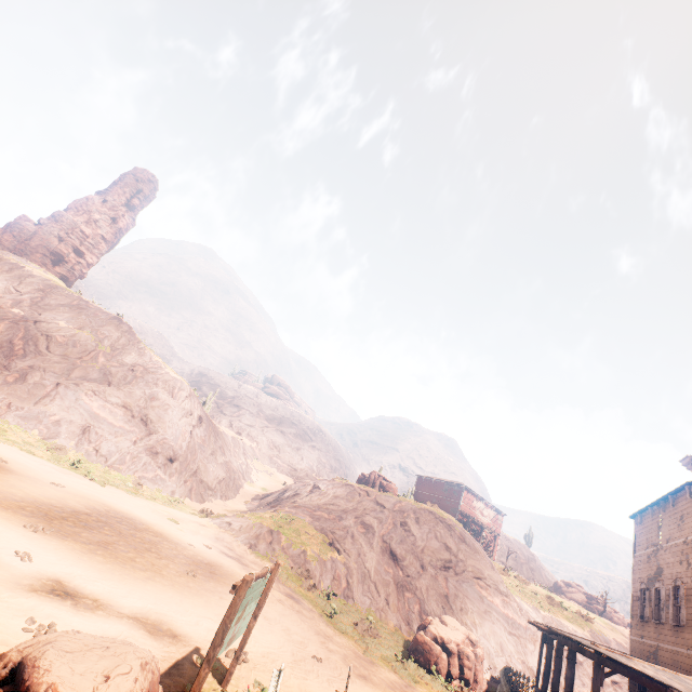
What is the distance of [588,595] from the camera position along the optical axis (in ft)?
170

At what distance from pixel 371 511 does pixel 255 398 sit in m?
44.7

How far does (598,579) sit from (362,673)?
323ft

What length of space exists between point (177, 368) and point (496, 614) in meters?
68.8

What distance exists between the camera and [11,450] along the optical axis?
1831cm

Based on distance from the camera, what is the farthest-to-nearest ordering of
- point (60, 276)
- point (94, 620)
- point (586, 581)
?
point (586, 581)
point (60, 276)
point (94, 620)

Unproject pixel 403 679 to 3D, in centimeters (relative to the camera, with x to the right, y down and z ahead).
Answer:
(211, 1216, 1262)

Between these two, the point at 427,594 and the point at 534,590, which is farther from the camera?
the point at 534,590

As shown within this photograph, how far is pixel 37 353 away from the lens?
28.3 m

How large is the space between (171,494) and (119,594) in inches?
852

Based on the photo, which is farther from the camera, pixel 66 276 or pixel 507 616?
pixel 66 276

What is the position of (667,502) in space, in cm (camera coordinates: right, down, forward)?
(1572, 763, 1691)

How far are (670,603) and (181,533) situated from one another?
22.9 metres

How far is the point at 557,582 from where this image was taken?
5553 cm

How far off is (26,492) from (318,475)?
51952 millimetres

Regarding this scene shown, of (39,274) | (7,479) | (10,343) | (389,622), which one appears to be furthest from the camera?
(39,274)

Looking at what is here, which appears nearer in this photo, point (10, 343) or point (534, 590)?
point (10, 343)

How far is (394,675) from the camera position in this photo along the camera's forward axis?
1263 cm

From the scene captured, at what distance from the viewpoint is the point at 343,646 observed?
1316 cm

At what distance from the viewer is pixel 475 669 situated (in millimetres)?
15859

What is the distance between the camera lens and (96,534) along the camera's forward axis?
39.9 ft

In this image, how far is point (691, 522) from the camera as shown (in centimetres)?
1444

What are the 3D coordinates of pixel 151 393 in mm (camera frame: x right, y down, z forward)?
(-18003, 4363, 32094)
